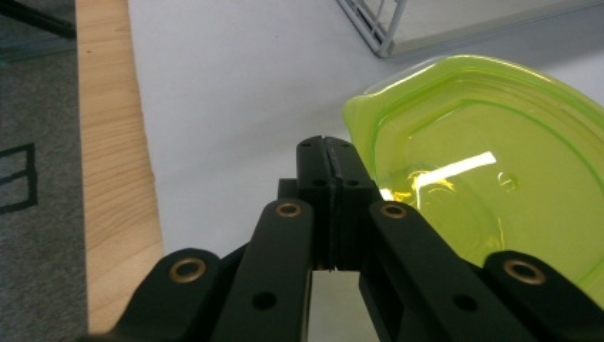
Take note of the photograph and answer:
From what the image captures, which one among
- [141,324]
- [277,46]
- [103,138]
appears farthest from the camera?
[277,46]

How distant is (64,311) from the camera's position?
2.522 feet

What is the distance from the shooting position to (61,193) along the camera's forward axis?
893 millimetres

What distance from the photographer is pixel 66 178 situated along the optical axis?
0.912 metres

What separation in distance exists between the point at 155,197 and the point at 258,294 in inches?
4.69

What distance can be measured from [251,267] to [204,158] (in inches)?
4.44

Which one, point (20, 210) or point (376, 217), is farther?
point (20, 210)

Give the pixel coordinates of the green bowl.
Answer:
(492, 177)

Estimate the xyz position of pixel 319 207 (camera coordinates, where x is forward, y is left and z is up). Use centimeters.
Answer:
(8.7, -0.5, -1.0)

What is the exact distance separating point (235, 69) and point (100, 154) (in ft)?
0.300

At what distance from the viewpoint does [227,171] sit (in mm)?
160

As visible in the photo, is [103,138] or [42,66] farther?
[42,66]

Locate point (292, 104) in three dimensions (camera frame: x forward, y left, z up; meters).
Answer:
(0.180, 0.006, 0.039)

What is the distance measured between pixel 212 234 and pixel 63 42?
141.1 centimetres

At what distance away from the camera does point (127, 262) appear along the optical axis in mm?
148

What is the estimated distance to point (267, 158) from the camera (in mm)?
164

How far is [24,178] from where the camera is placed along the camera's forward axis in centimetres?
90.4

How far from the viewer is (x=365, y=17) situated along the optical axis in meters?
0.204
